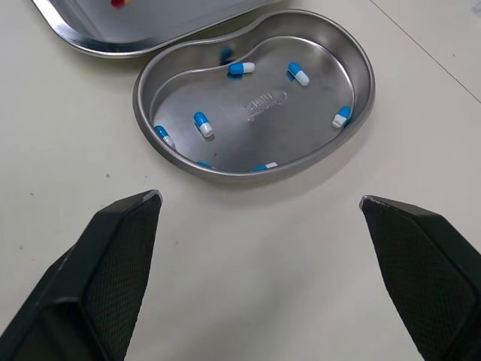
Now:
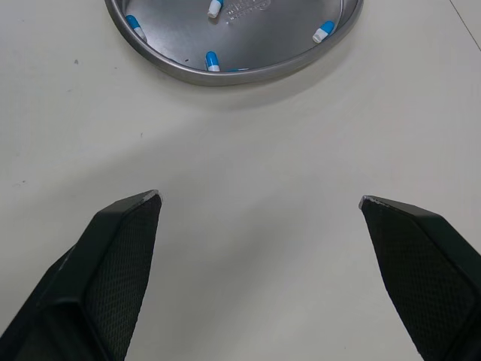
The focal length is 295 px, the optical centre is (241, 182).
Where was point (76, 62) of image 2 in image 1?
[107, 176]
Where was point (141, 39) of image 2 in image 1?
[170, 147]
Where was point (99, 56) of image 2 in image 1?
[129, 166]
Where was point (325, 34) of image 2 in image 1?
[344, 119]
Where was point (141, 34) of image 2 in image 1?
[170, 143]
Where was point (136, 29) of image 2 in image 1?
[165, 138]
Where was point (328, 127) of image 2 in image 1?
hidden
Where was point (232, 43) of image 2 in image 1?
[255, 139]
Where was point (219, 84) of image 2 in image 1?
[249, 183]
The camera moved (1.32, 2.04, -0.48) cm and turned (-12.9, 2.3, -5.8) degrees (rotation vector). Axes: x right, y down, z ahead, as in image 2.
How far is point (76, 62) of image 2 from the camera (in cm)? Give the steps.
Same point in image 1: (107, 176)
Lens distortion: small
Corrected for the turn = (107, 176) rotated by (12.9, -2.3, 5.8) degrees = (92, 92)
Disparity in y = 92 − 62 = 30 px
Pixels from centre = 92 − 182 = -90 px
Depth = (focal length × move down − pixels from centre × move ahead) ÷ disparity = (295 × 2.04 − (-90) × (-0.48)) ÷ 30 = (601.8 − 43.2) ÷ 30 = 558.6 ÷ 30 = 18.6 cm
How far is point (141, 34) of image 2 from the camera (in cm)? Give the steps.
Same point in image 1: (170, 143)
Lens distortion: small
Corrected for the turn = (170, 143) rotated by (12.9, -2.3, 5.8) degrees = (161, 63)
Disparity in y = 63 − 34 = 29 px
Pixels from centre = 63 − 182 = -119 px
Depth = (focal length × move down − pixels from centre × move ahead) ÷ disparity = (295 × 2.04 − (-119) × (-0.48)) ÷ 29 = (601.8 − 57.12) ÷ 29 = 544.68 ÷ 29 = 18.8 cm
